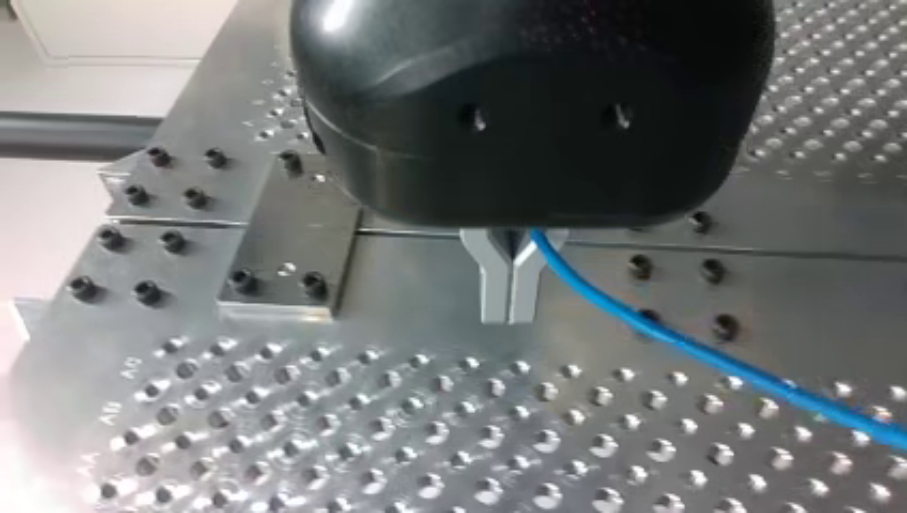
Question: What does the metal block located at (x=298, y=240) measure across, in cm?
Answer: approximately 4.9 cm

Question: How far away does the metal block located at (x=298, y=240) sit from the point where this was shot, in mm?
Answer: approximately 296 mm

